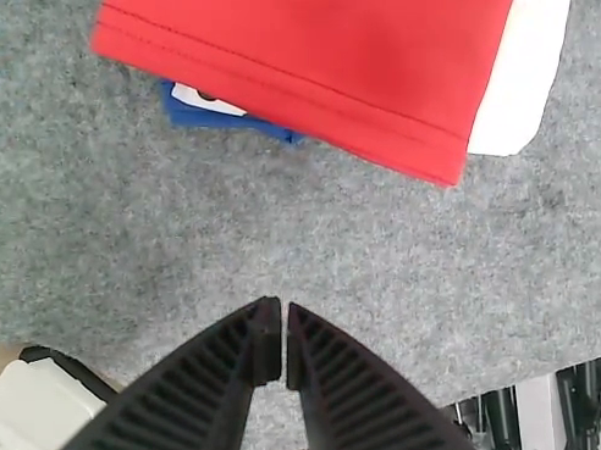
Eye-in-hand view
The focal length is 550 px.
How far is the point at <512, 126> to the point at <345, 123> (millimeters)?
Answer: around 74 millimeters
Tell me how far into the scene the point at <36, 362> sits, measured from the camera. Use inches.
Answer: around 9.7 inches
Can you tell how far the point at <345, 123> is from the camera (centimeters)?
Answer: around 19.1 centimeters
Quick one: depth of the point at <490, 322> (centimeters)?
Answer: around 29.7 centimeters
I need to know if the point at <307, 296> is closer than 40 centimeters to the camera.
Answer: yes
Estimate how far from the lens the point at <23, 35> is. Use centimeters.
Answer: around 22.2 centimeters
